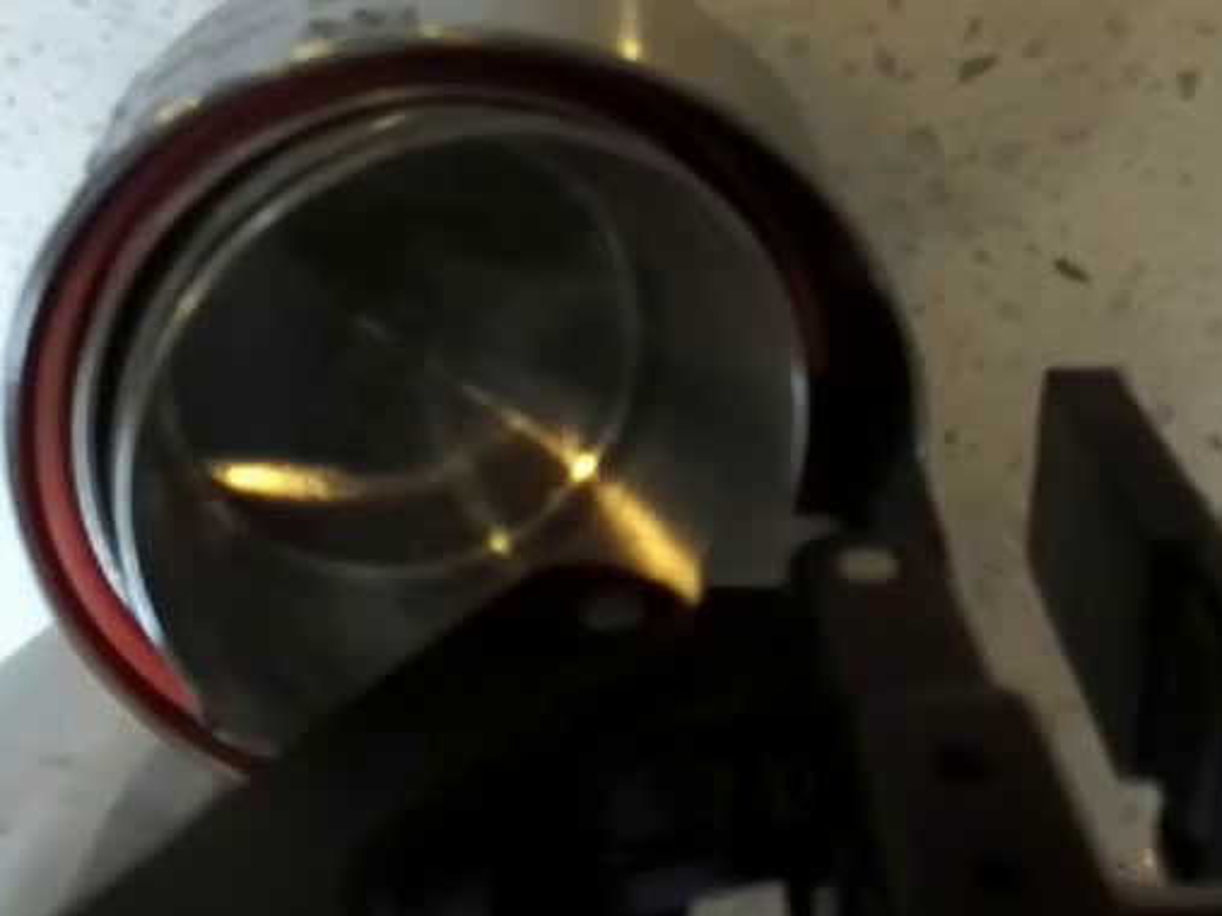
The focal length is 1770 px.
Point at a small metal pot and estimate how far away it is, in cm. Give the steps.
Location: (459, 333)
Opposite edges: (11, 452), (808, 176)
Apparent size = sqrt((808 - 11)^2 + (452 - 176)^2) = 843 px
Actual size ≈ 7.1 cm
Distance = focal length * actual size / apparent size = 1770 * 7.1 / 843 = 14.9 cm
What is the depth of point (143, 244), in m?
0.145
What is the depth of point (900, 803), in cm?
9.4
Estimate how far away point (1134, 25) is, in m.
0.186
